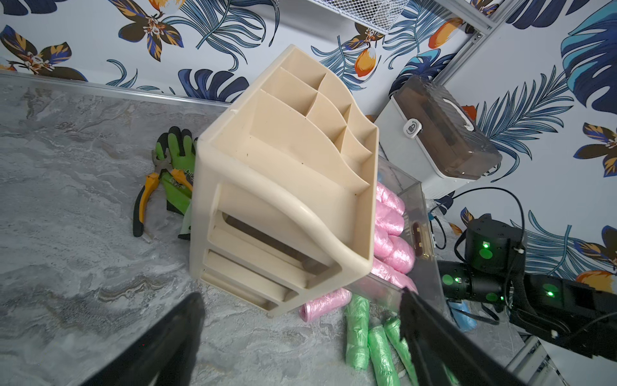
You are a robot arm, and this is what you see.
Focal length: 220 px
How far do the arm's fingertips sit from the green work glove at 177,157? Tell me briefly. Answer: 41.9 centimeters.
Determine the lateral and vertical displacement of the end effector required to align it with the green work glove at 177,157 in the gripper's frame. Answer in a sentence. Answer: Go 24.6 centimeters left and 6.0 centimeters down.
